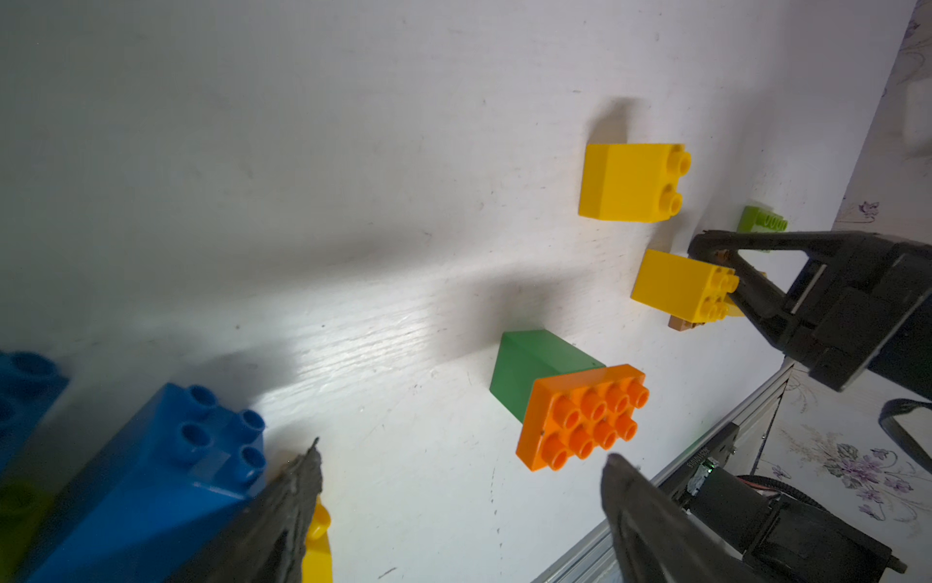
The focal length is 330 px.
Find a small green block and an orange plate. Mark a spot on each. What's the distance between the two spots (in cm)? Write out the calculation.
Small green block: pixel (529, 368), depth ≈ 14.7 cm
Orange plate: pixel (580, 420), depth ≈ 12.0 cm
Difference across the image ≈ 1.7 cm
Depth difference = 14.7 − 12.0 = 2.7 cm
Total distance = √(difference across the image² + depth difference²) = √(1.7² + 2.7²) = 3.2 cm
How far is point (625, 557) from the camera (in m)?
0.08
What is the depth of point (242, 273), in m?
0.10
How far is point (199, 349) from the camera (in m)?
0.10
